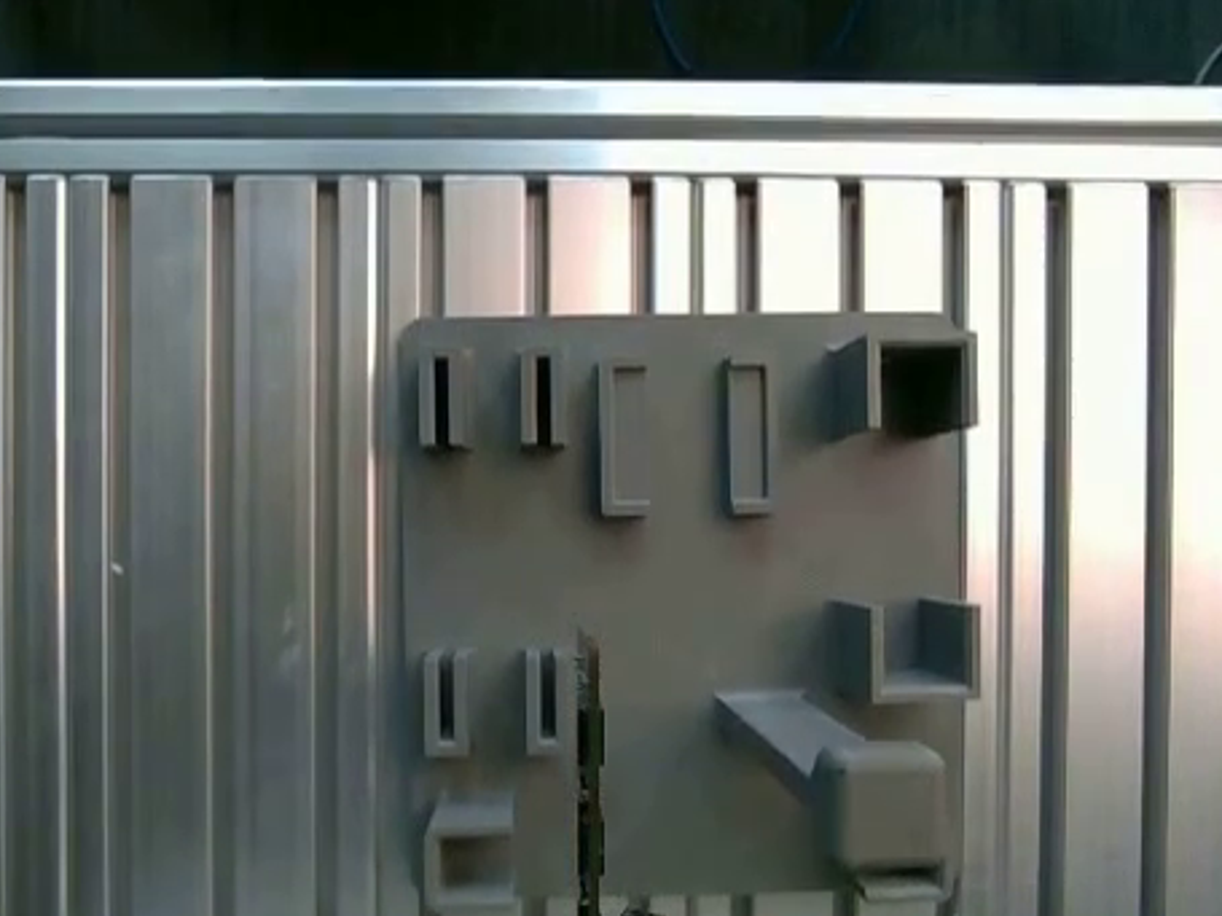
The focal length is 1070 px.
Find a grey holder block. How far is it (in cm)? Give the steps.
Location: (901, 654)
Opposite edges: (831, 651), (978, 651)
Apparent size = 978 − 831 = 147 px
True size ≈ 5.1 cm
Distance = focal length × true size ÷ apparent size = 1070 × 5.1 ÷ 147 = 37.1 cm
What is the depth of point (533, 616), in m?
0.40
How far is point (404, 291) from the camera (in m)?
0.40
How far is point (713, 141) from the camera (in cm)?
40.0
